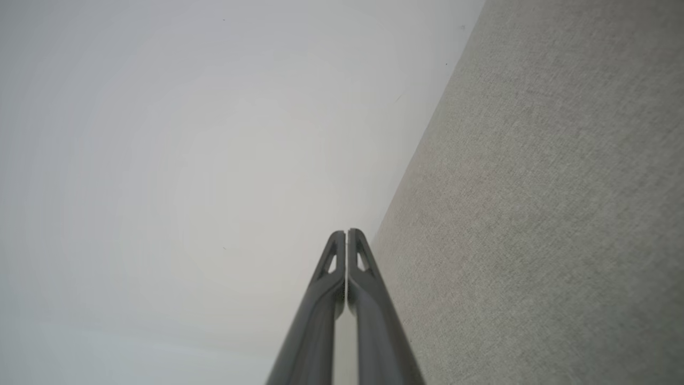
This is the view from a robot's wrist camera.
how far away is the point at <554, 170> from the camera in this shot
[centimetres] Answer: Somewhere near 15.9 cm.
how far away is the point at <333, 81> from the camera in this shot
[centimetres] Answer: Somewhere near 52.9 cm.
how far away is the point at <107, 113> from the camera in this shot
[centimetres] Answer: Somewhere near 54.2 cm.
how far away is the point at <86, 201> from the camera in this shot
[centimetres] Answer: Somewhere near 62.1 cm.
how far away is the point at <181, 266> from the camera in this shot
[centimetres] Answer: Somewhere near 76.3 cm.
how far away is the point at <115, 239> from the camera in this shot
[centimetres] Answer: Somewhere near 68.4 cm.
